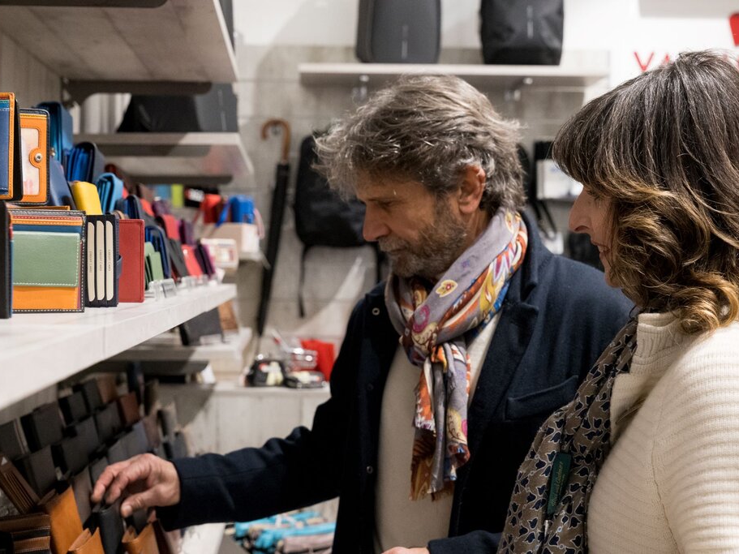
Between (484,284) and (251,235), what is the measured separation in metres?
1.95

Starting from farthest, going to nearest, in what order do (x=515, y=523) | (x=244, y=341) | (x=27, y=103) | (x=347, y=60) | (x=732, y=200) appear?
(x=347, y=60)
(x=244, y=341)
(x=27, y=103)
(x=515, y=523)
(x=732, y=200)

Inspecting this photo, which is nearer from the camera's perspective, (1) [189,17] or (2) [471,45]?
(1) [189,17]

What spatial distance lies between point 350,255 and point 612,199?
3.52 metres

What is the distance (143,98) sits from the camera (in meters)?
2.59

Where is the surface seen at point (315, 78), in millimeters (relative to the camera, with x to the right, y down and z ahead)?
(-292, -1068, 4405)

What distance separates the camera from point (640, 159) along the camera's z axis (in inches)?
43.1

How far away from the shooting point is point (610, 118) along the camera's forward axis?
113cm

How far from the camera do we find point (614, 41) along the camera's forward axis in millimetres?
4678

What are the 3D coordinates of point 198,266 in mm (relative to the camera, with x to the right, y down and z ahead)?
(-409, -25, 1957)

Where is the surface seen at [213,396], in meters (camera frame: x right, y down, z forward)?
(-0.71, 0.54, 3.74)

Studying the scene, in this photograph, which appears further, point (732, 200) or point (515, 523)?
point (515, 523)

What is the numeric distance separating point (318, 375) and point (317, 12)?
81.3 inches

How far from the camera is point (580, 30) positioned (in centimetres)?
468

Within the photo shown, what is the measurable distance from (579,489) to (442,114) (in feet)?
2.87

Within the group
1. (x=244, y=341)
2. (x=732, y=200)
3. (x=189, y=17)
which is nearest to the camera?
(x=732, y=200)

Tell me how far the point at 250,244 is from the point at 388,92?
5.79 feet

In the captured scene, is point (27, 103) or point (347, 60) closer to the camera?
point (27, 103)

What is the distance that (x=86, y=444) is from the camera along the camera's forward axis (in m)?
1.61

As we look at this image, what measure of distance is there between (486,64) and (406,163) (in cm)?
280

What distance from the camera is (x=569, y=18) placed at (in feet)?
15.3

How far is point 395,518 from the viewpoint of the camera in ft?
5.77

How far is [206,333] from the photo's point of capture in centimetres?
272
